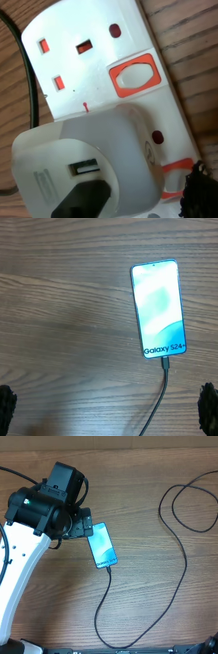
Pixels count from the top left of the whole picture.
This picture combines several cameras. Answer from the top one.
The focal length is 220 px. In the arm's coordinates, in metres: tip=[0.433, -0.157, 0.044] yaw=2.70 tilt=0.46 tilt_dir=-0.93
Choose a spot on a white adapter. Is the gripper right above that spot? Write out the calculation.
White adapter: pixel (71, 151)
Going straight down, the gripper lands at: (81, 181)
Error right in the picture ≈ -0.001 m
Error up in the picture ≈ 0.017 m
Picture right, in the arm's axes = (cos(yaw), sin(yaw)) = (cos(2.70), sin(2.70)) = (-0.904, 0.427)
Picture up, in the arm's axes = (-sin(yaw), cos(yaw)) = (-0.427, -0.904)
Move = error right × picture right + error up × picture up = -0.001 × (-0.904, 0.427) + 0.017 × (-0.427, -0.904) = (-0.006, -0.016) m
New position = tip + move = (0.433, -0.157) + (-0.006, -0.016) = (0.427, -0.173) m
Distance to move = √((-0.006)² + (-0.016)²) = 0.017 m
Lined up (within 0.02 m)? 0.017 < 0.02, so yes
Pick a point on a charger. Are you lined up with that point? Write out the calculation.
Charger: pixel (131, 150)
Going straight down, the gripper lands at: (81, 181)
Error right in the picture ≈ 0.021 m
Error up in the picture ≈ 0.021 m
Picture right, in the arm's axes = (cos(yaw), sin(yaw)) = (cos(2.70), sin(2.70)) = (-0.904, 0.427)
Picture up, in the arm's axes = (-sin(yaw), cos(yaw)) = (-0.427, -0.904)
Move = error right × picture right + error up × picture up = 0.021 × (-0.904, 0.427) + 0.021 × (-0.427, -0.904) = (-0.028, -0.010) m
New position = tip + move = (0.433, -0.157) + (-0.028, -0.010) = (0.405, -0.167) m
Distance to move = √((-0.028)² + (-0.010)²) = 0.030 m
Lined up (within 0.02 m)? 0.030 ≥ 0.02, so no
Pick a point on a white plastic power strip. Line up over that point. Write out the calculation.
White plastic power strip: pixel (91, 58)
Going straight down, the gripper lands at: (81, 181)
Error right in the picture ≈ -0.006 m, after correcting for the viewing angle (in raw pixels, the point is right of the landing spot)
Error up in the picture ≈ 0.052 m
Picture right, in the arm's axes = (cos(yaw), sin(yaw)) = (cos(2.70), sin(2.70)) = (-0.904, 0.427)
Picture up, in the arm's axes = (-sin(yaw), cos(yaw)) = (-0.427, -0.904)
Move = error right × picture right + error up × picture up = -0.006 × (-0.904, 0.427) + 0.052 × (-0.427, -0.904) = (-0.017, -0.050) m
New position = tip + move = (0.433, -0.157) + (-0.017, -0.050) = (0.416, -0.207) m
Distance to move = √((-0.017)² + (-0.050)²) = 0.053 m
Lined up to begin with (within 0.02 m)? 0.053 ≥ 0.02, so no
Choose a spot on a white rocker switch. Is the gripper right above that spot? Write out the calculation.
White rocker switch: pixel (136, 75)
Going straight down, the gripper lands at: (81, 181)
Error right in the picture ≈ 0.016 m
Error up in the picture ≈ 0.045 m
Picture right, in the arm's axes = (cos(yaw), sin(yaw)) = (cos(2.70), sin(2.70)) = (-0.904, 0.427)
Picture up, in the arm's axes = (-sin(yaw), cos(yaw)) = (-0.427, -0.904)
Move = error right × picture right + error up × picture up = 0.016 × (-0.904, 0.427) + 0.045 × (-0.427, -0.904) = (-0.034, -0.034) m
New position = tip + move = (0.433, -0.157) + (-0.034, -0.034) = (0.399, -0.191) m
Distance to move = √((-0.034)² + (-0.034)²) = 0.048 m
Lined up (within 0.02 m)? 0.048 ≥ 0.02, so no
